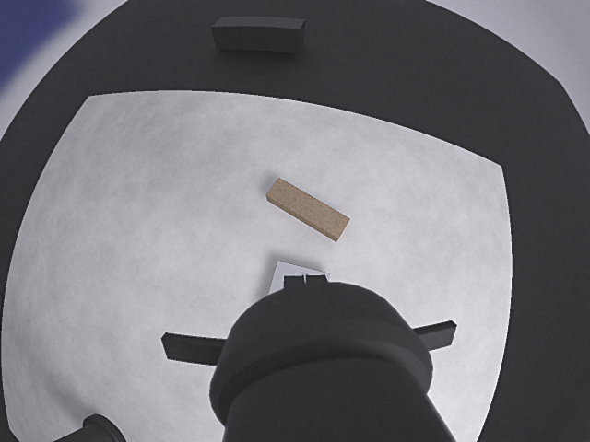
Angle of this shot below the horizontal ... 71 deg
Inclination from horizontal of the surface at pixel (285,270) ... 0 deg
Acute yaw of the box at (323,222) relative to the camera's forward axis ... 60 deg
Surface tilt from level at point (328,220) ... 0 deg
